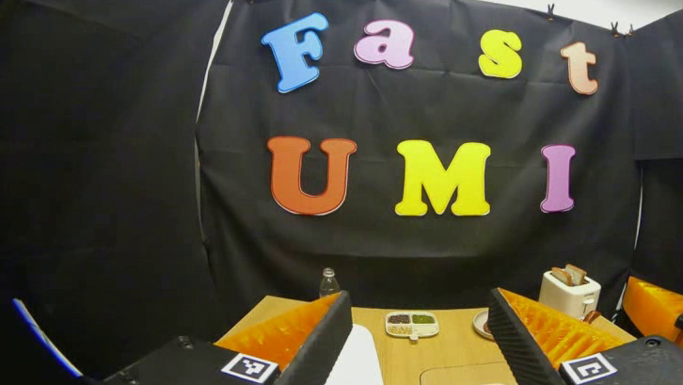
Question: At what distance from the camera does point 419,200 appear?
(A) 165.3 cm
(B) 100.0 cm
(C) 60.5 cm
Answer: (B)

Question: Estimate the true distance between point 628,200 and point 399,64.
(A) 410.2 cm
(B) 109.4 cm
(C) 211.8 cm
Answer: (B)

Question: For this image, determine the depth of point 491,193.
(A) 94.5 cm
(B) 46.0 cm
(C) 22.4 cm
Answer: (A)

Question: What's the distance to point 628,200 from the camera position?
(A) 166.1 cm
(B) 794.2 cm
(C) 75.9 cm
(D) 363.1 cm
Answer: (C)

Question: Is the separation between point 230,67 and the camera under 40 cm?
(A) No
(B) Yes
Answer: (A)

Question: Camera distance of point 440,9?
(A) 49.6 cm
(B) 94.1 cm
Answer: (B)

